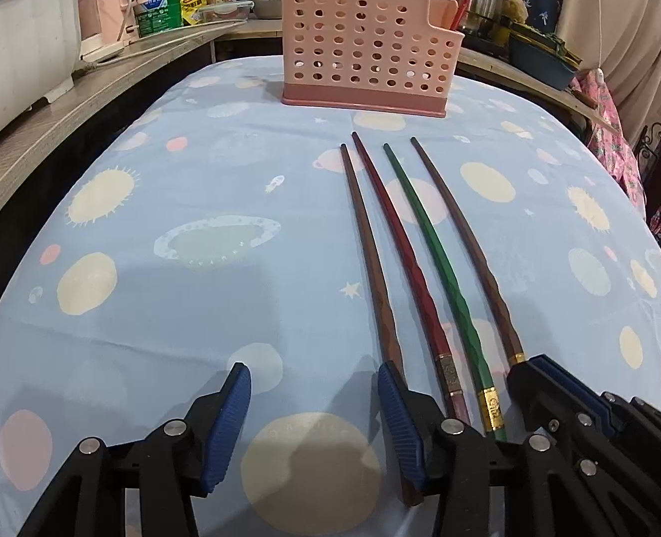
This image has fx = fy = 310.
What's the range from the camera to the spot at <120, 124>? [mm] 291 mm.
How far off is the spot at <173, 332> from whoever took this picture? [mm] 130 mm.
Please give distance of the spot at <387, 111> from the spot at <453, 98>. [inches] 6.1 in.
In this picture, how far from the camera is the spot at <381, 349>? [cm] 13.4 cm.
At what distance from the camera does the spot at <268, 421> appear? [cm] 11.1 cm.
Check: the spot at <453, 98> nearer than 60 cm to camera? Yep.
